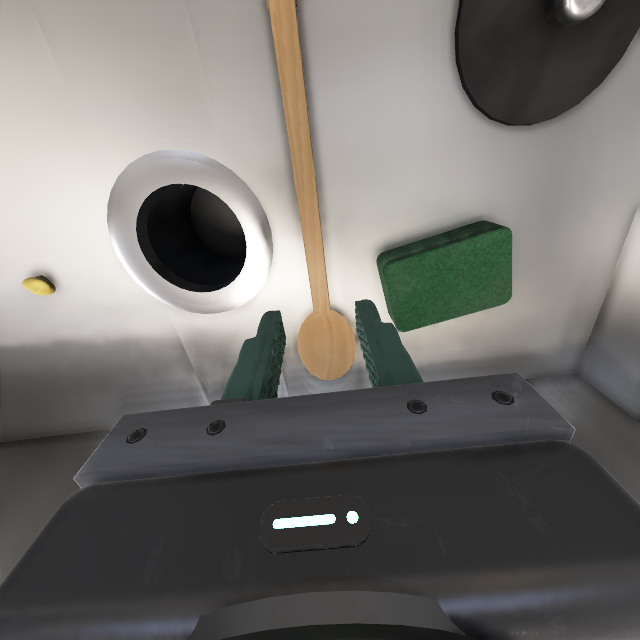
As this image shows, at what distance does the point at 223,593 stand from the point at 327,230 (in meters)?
0.219

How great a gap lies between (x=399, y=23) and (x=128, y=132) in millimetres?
190

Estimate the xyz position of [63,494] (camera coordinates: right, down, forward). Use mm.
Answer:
(-242, 165, 264)

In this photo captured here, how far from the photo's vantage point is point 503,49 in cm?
17.3

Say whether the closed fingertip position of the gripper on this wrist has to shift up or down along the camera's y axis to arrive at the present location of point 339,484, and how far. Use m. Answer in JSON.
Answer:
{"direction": "down", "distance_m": 0.031}

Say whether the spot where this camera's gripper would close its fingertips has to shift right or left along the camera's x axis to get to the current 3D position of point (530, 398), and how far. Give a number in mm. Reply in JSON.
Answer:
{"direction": "right", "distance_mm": 51}

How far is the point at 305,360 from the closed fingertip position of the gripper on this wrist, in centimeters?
12.4

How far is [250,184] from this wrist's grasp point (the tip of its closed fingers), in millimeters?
124

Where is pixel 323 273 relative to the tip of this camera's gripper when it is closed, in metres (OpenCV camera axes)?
(0.003, -0.040, 0.073)

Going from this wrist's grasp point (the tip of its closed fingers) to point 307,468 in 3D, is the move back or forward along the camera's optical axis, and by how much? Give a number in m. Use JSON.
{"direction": "back", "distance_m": 0.106}

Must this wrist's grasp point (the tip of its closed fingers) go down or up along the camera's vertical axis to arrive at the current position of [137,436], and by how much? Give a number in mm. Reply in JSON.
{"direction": "down", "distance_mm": 29}

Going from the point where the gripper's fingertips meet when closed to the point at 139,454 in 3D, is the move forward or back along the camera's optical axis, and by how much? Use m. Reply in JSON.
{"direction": "back", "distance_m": 0.098}

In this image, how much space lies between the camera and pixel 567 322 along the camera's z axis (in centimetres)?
27.4

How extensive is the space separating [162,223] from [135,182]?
0.067 m

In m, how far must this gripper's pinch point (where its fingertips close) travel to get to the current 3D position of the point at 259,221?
0.109

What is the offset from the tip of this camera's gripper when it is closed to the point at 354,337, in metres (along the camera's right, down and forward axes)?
(0.033, 0.017, 0.104)

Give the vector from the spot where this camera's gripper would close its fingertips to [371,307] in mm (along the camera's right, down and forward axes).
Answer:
(27, -7, -17)

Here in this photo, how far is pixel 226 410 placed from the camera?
0.076m

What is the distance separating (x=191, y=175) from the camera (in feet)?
0.677

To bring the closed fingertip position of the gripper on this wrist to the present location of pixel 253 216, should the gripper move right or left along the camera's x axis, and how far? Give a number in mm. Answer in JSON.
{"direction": "left", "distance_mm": 52}
